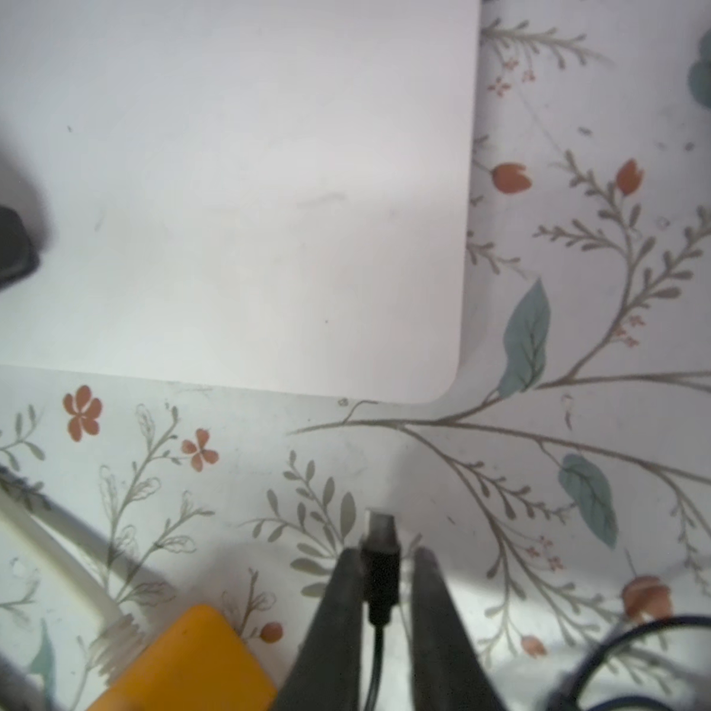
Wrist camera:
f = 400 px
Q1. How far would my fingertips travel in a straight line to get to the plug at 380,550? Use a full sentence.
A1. Distance from the claw tips to the plug at 380,550 is estimated at 5 mm.

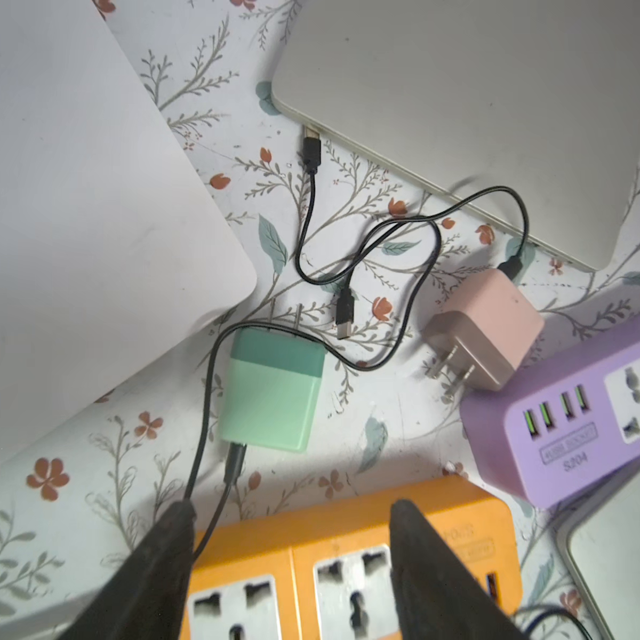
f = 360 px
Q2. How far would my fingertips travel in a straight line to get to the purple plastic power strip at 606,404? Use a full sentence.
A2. Distance from the claw tips to the purple plastic power strip at 606,404 is estimated at 170 mm.

